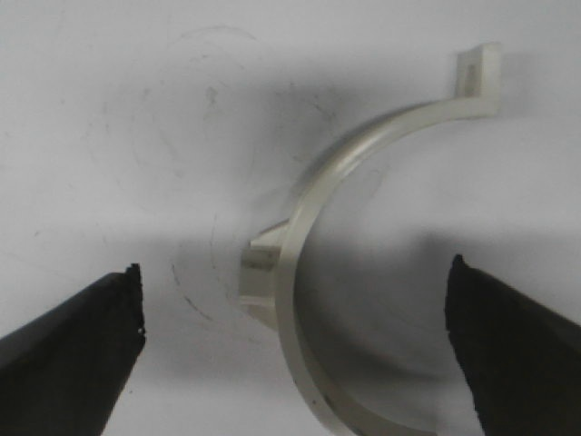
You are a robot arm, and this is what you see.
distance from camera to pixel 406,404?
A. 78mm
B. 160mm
B
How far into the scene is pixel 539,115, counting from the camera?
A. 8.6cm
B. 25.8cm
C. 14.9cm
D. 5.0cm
C
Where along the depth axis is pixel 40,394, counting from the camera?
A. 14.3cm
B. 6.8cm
B
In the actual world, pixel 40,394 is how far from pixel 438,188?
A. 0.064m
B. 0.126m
B
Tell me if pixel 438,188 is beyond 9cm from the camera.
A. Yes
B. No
A
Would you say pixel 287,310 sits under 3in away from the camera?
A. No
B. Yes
A
